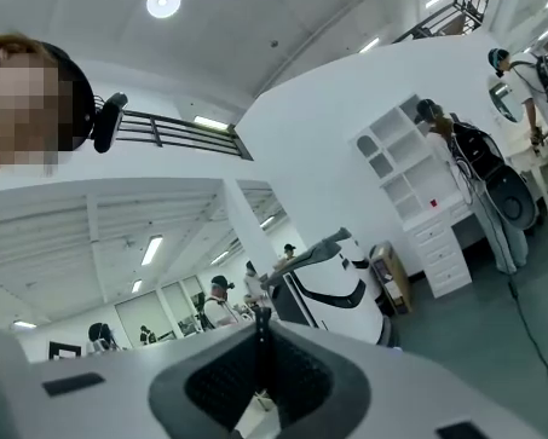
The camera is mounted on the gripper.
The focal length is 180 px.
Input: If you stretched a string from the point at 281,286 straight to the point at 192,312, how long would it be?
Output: 4.80 metres
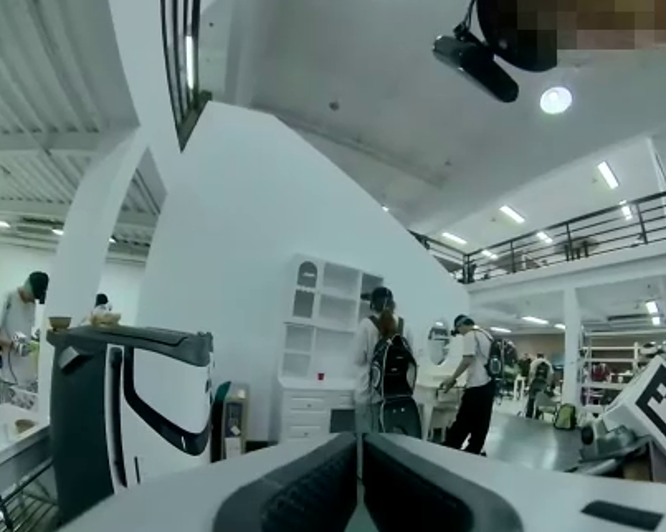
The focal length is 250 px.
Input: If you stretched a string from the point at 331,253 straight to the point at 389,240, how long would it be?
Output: 0.79 metres
